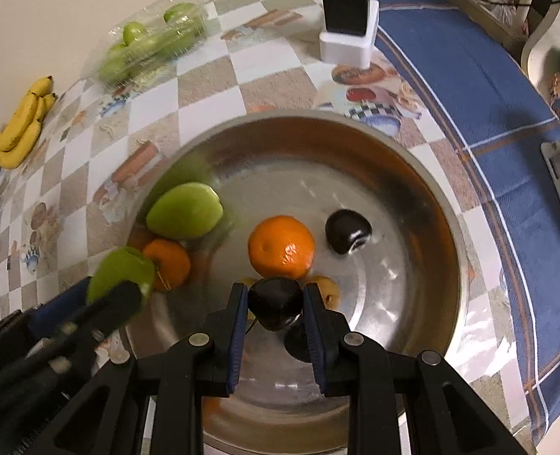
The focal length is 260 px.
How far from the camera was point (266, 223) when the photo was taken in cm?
14.8

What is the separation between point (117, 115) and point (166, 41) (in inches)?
4.28

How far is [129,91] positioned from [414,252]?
0.357 m

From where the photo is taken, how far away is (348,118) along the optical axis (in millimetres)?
156

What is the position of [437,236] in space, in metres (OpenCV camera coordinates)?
(0.096, 0.006, 0.137)

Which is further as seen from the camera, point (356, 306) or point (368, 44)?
point (368, 44)

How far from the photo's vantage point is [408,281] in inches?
5.98

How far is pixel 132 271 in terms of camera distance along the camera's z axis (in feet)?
0.411

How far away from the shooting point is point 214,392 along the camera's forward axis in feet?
0.213

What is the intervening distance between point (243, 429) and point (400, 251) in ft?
0.519

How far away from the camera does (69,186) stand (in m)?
0.242

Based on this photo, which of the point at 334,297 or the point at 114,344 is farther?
the point at 114,344

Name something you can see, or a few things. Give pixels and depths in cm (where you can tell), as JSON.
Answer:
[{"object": "small brownish fruit", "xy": [326, 287]}, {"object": "black-and-white charger block", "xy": [348, 25], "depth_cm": 17.0}, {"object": "dark plum-like fruit", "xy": [276, 306], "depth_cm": 11.4}]

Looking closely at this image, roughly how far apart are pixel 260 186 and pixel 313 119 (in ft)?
0.203

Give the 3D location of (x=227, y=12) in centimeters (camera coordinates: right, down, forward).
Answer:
(-7.2, -30.8, 27.2)

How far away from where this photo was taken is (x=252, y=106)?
0.694 feet

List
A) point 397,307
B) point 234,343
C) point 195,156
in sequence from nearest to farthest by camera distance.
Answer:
point 234,343, point 397,307, point 195,156

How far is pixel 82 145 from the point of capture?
25.4 cm
